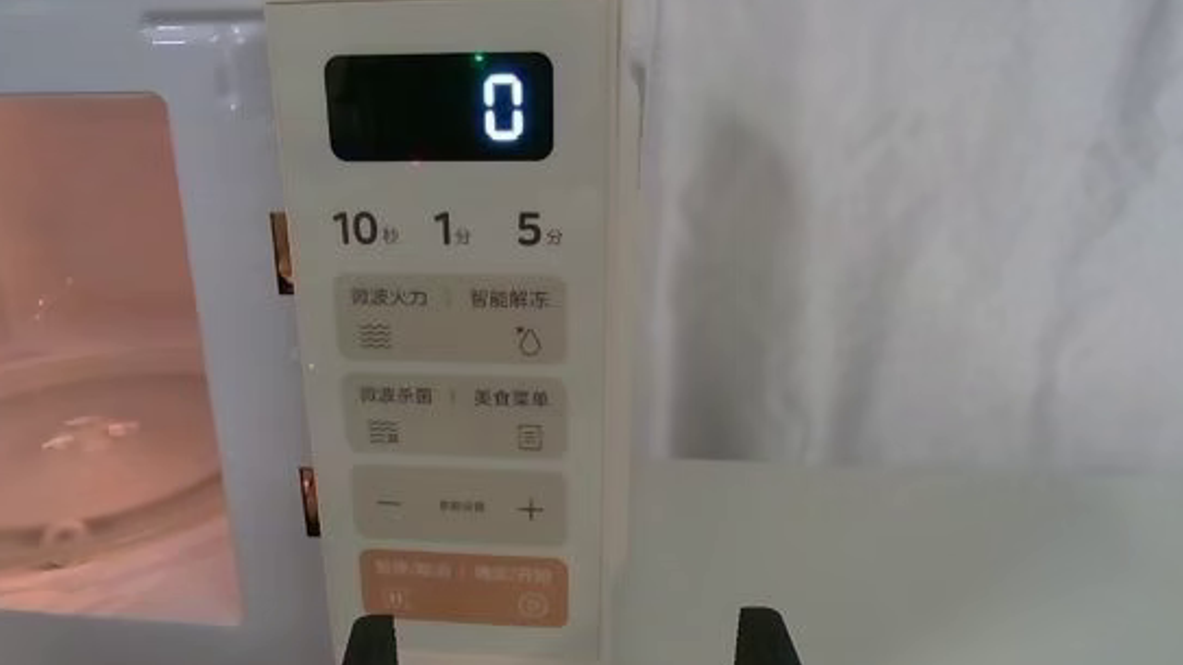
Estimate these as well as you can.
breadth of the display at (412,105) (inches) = 1
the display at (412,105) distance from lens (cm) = 20
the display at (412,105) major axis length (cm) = 5
